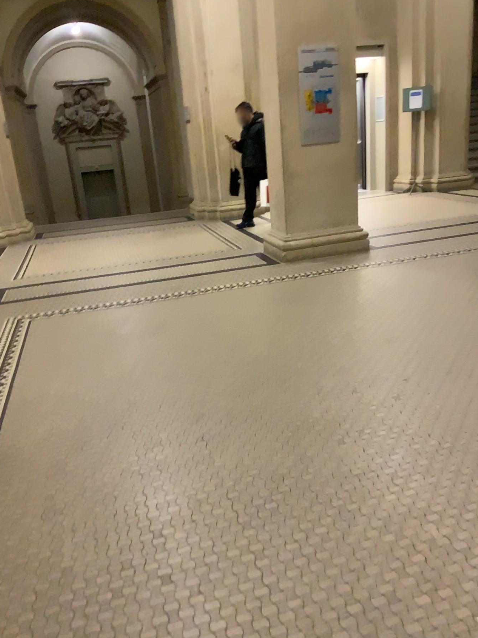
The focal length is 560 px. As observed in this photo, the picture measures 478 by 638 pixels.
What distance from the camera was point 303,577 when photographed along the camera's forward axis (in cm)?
180

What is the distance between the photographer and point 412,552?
1.86m

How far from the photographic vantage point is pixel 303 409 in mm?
2882

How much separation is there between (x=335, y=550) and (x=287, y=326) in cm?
228

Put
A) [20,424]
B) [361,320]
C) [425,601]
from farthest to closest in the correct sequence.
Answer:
[361,320] > [20,424] > [425,601]

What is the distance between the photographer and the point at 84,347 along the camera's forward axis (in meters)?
3.99

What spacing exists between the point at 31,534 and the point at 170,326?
7.57 feet

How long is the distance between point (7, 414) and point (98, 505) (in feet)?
3.70

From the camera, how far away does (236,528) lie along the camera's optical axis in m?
2.04

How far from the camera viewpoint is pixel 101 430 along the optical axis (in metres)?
2.84

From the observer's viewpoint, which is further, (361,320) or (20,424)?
(361,320)

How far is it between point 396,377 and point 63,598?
2.03 metres

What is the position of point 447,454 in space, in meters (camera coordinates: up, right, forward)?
(-0.57, 0.88, 2.39)

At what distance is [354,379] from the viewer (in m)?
3.15

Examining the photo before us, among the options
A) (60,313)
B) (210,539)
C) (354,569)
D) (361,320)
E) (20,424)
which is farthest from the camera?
(60,313)

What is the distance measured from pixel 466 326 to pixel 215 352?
1644 mm

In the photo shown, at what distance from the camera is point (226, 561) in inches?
74.6

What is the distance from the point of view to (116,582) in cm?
185

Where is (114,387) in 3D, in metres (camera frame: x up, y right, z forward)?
(-0.40, -0.73, 3.32)

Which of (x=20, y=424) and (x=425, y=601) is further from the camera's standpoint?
(x=20, y=424)

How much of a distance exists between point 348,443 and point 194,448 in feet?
2.30

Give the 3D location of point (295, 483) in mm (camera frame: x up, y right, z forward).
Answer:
(-661, 227, 2276)
